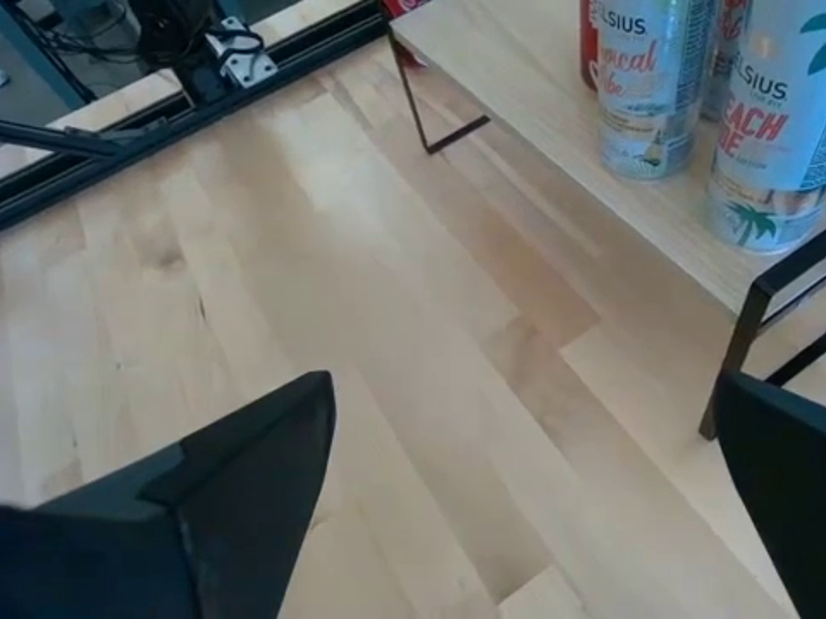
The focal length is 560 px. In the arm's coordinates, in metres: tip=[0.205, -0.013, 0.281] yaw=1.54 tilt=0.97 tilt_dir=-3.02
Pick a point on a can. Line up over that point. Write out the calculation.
Can: at (819, 45)
Spot straight below the gripper: (598, 601)
Error right in the image ≈ 0.105 m
Error up in the image ≈ 0.141 m
Image right, in the arm's axes = (cos(yaw), sin(yaw)) = (cos(1.54), sin(1.54)) = (0.031, 1.000)
Image up, in the arm's axes = (-sin(yaw), cos(yaw)) = (-1.000, 0.031)
Move = error right * image right + error up * image up = 0.105 * (0.031, 1.000) + 0.141 * (-1.000, 0.031) = (-0.138, 0.109) m
Target = tip + move = (0.205, -0.013) + (-0.138, 0.109) = (0.067, 0.096) m
Distance to move = sqrt((-0.138)^2 + 0.109^2) = 0.176 m
Lined up before the move (within 0.02 m)? 0.176 >= 0.02, so no
